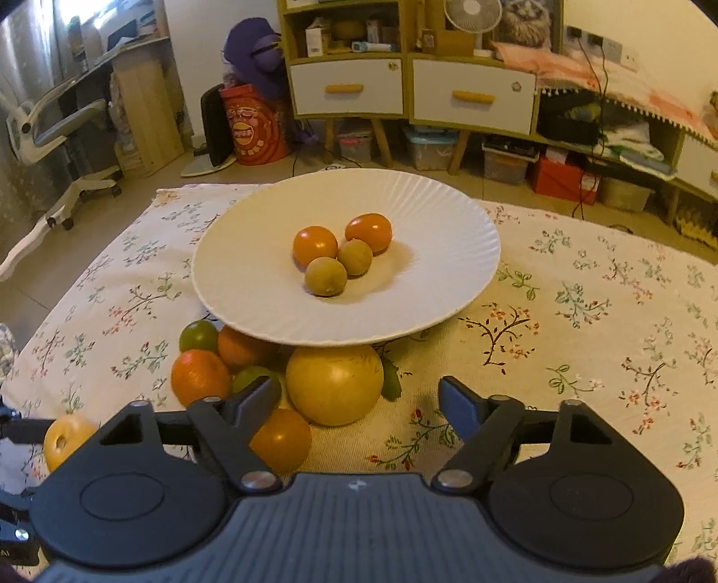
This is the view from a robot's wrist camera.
<question>What's the length of the vector from the point at x=113, y=492 to the point at x=283, y=333, in m? No need to be exact.</question>
<answer>roughly 0.12 m</answer>
<question>Which sits further from the lens, the point at x=113, y=492 or the point at x=283, y=333?</question>
<answer>Probably the point at x=283, y=333.</answer>
<question>Is the point at x=572, y=158 or the point at x=567, y=309 the nearer one?</question>
<answer>The point at x=567, y=309 is closer.</answer>
<question>Compute the depth of the point at x=141, y=219 in camera coordinates. In m, please. No need to be exact.</question>
<answer>About 0.35 m.</answer>
<question>What's the straight distance from the point at x=572, y=158 over to the point at x=141, y=219, in m? No need to be exact.</question>
<answer>~1.13 m</answer>
<question>Please identify which of the point at x=593, y=343 and the point at x=505, y=244 is nearest the camera.</question>
<answer>That would be the point at x=593, y=343.</answer>
